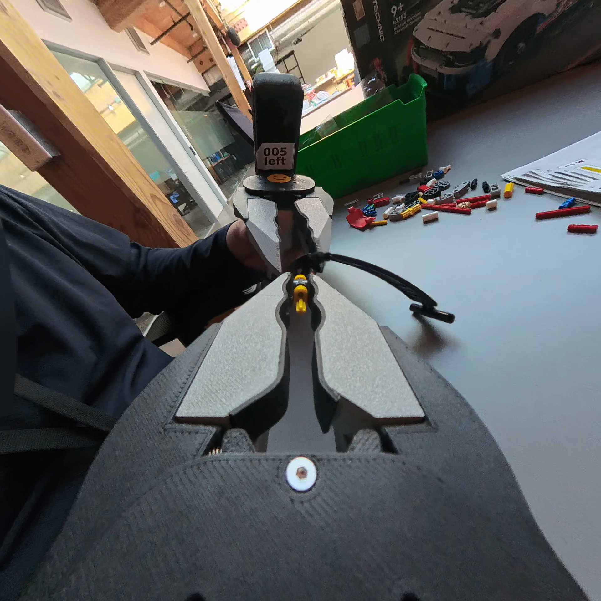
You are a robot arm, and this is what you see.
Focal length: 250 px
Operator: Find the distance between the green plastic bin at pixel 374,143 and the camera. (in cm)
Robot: Around 39.0cm.
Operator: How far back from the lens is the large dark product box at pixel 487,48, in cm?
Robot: Around 44.0cm.
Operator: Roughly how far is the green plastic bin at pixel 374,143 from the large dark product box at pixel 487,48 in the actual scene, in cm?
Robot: Around 29.3cm.
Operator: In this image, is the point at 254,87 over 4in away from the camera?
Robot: Yes.
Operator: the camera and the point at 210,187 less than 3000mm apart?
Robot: No.
